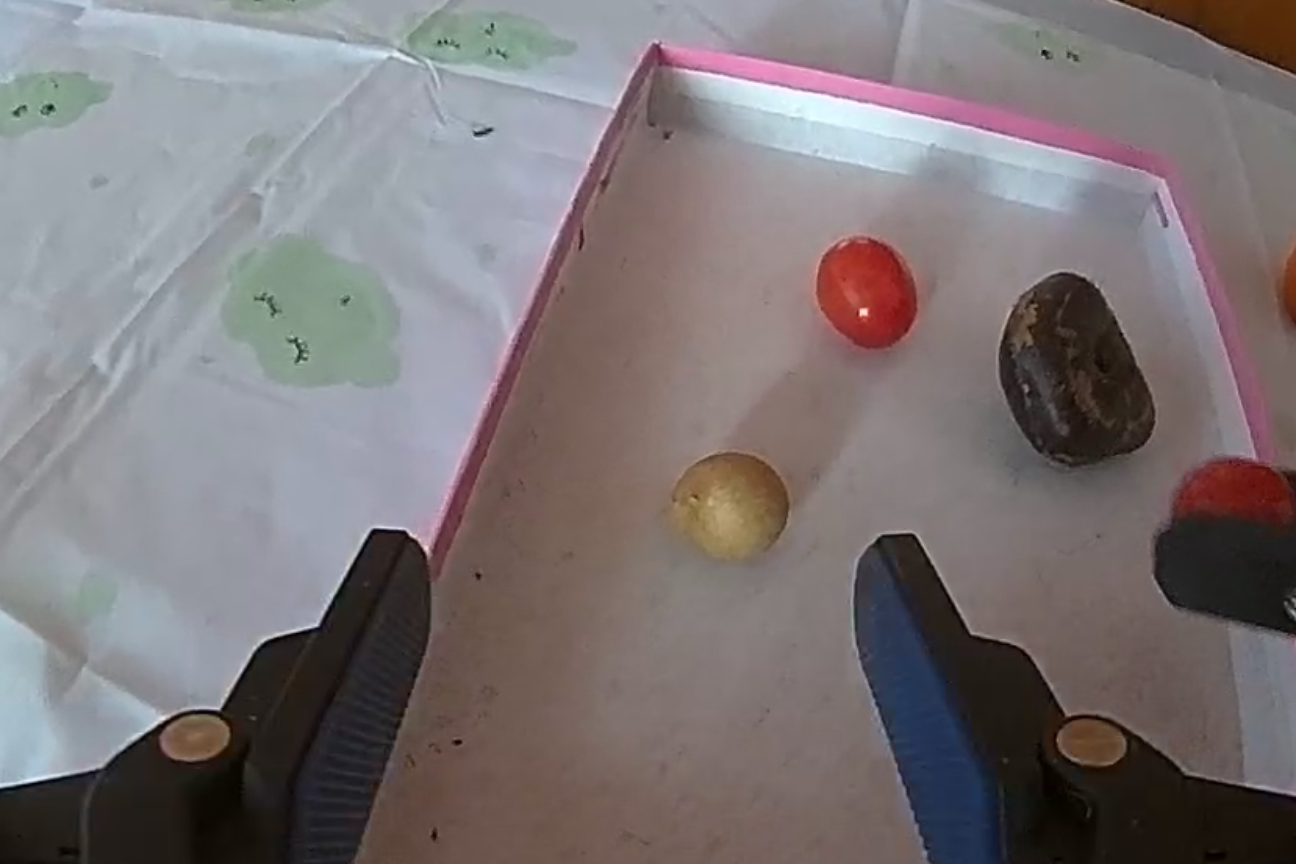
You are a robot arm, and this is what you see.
the red tomato at pixel (866, 289) how wide
Answer:
3.0 cm
the small tan fruit at pixel (727, 502) how wide
Answer:
2.4 cm
In terms of depth, which comes first from the camera: the dark wrinkled fruit at pixel (1076, 389) or the red tomato at pixel (866, 289)?
Answer:
The dark wrinkled fruit
Checking: how far is the small tan fruit at pixel (727, 502) from my camera right now?
Answer:
19.5 cm
